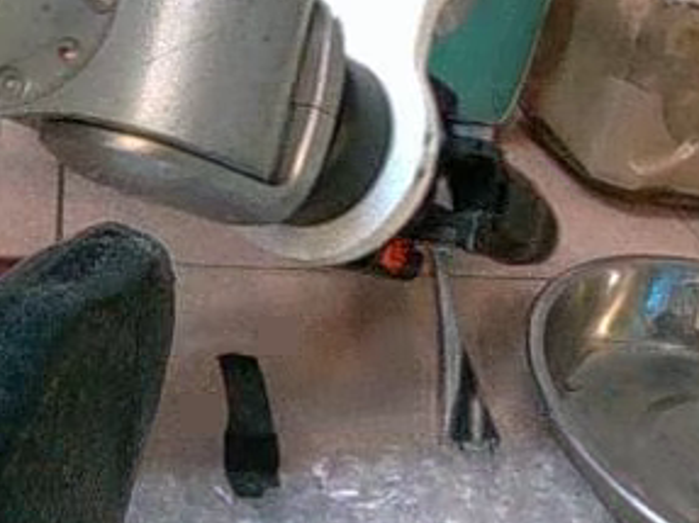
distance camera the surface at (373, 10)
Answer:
about 10.0 in
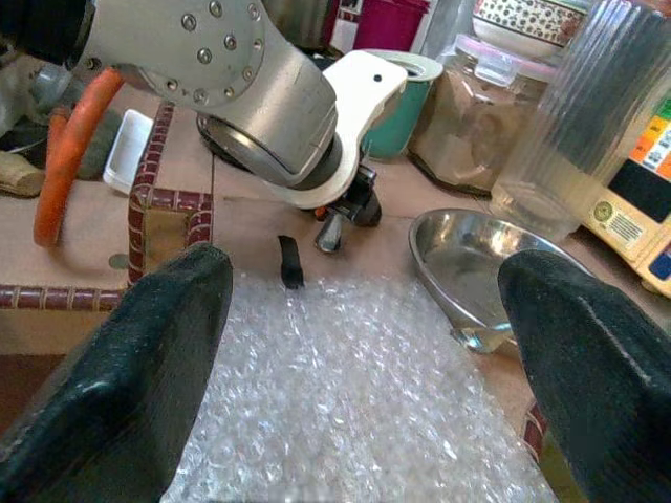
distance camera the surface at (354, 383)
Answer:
about 7.8 in
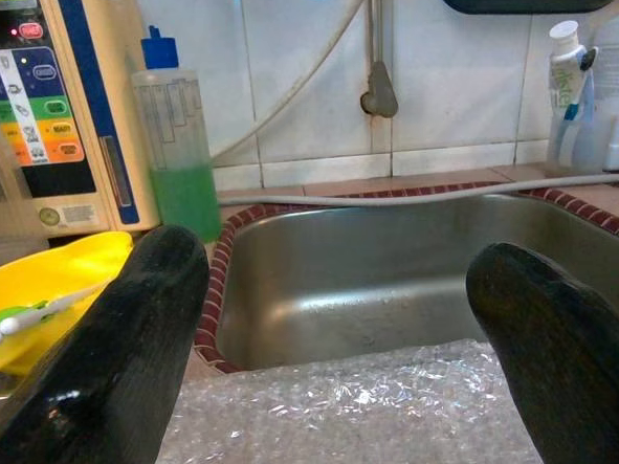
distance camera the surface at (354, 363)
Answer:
about 8.8 in
